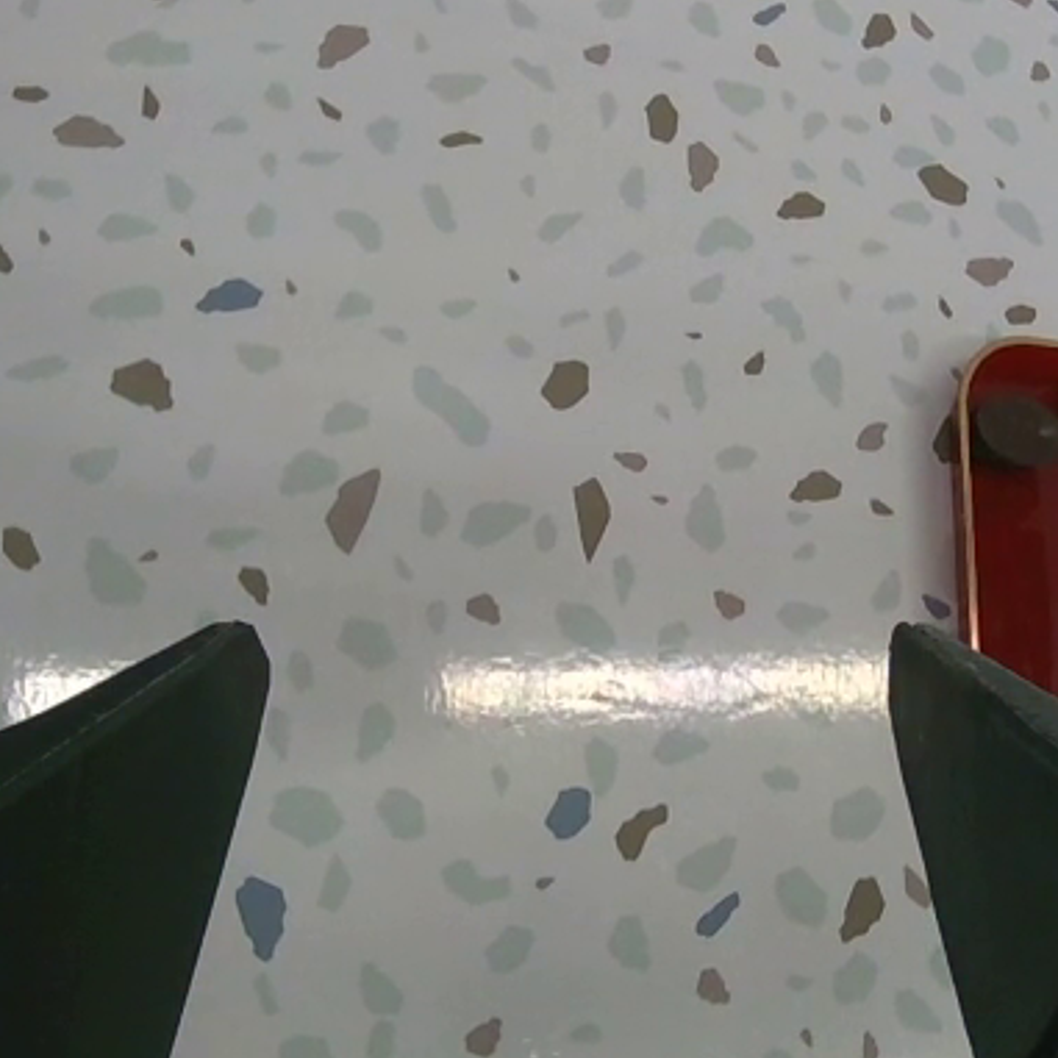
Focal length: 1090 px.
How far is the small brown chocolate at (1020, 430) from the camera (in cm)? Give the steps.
True span ≈ 2.7 cm
Edge pixels: (1020, 392), (1020, 467)
Span in pixels = 467 − 392 = 75 px
Depth = focal length × true span ÷ span in pixels = 1090 × 2.7 ÷ 75 = 39.2 cm
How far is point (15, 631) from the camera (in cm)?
30.0
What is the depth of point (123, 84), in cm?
35.4
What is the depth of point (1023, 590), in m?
0.37
